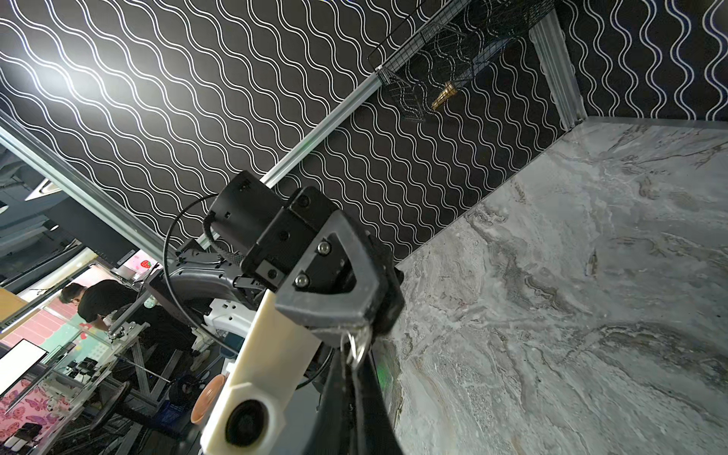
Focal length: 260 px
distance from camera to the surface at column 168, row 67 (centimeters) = 51.6
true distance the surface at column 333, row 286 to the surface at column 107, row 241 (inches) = 34.4
